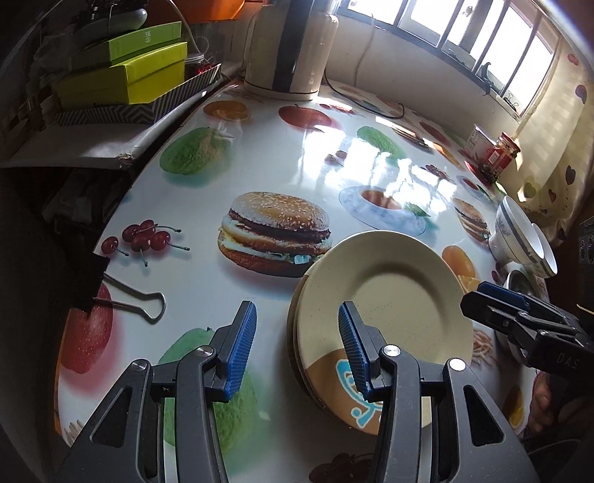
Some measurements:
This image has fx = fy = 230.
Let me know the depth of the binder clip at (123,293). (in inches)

5.3

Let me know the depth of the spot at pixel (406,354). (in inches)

2.8

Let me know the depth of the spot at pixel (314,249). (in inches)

7.4

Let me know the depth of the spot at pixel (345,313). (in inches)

4.1

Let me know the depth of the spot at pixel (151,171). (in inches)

7.7

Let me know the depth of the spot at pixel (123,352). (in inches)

4.5

